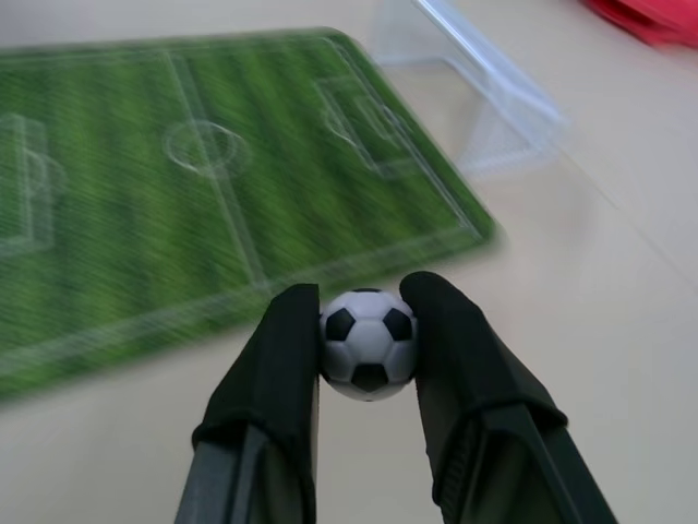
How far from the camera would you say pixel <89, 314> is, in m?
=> Around 0.152 m.
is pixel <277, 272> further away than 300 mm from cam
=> no
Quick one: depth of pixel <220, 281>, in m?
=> It's roughly 0.168 m from the lens.
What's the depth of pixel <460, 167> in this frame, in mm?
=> Approximately 231 mm.
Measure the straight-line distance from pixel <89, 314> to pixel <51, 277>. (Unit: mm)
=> Somewhere around 23 mm.
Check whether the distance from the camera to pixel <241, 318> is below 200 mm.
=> yes
